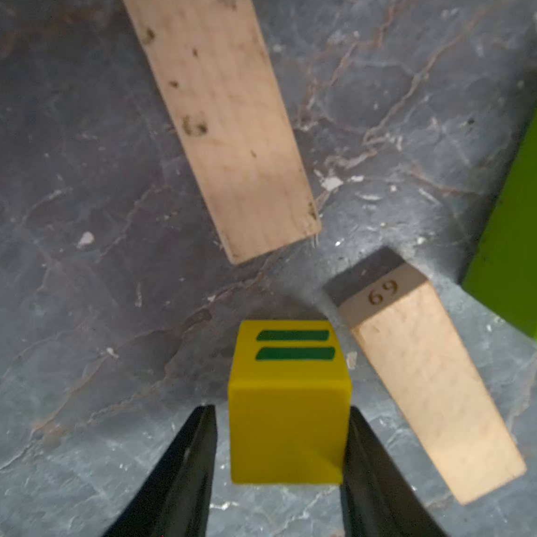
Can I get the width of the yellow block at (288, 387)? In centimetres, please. 2.8
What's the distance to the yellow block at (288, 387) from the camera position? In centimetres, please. 7.1
